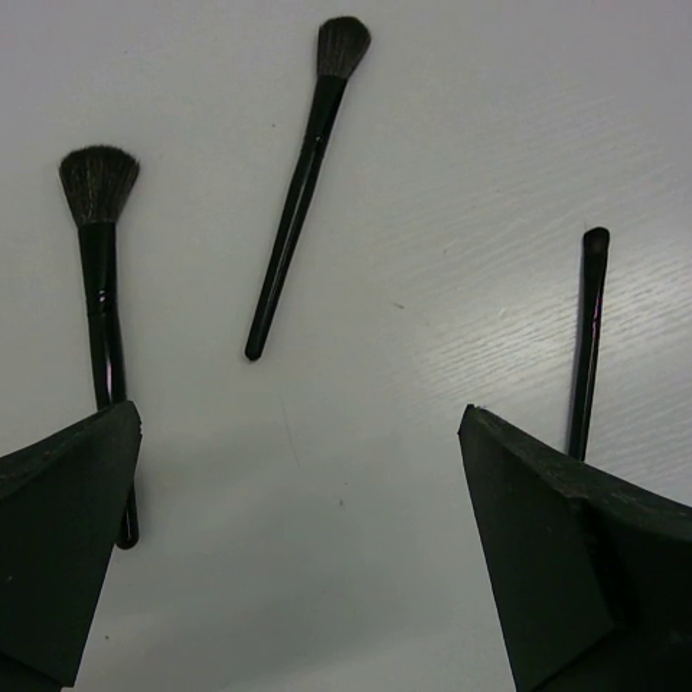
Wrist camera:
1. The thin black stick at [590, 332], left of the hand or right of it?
right
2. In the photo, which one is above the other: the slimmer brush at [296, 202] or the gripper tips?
the slimmer brush at [296, 202]
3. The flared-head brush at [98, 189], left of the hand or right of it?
left
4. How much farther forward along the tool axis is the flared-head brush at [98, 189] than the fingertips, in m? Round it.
0.15 meters
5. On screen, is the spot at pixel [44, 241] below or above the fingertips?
above
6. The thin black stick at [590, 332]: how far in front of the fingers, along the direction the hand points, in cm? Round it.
8 centimeters
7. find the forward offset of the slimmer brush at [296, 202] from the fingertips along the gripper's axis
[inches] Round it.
6 inches
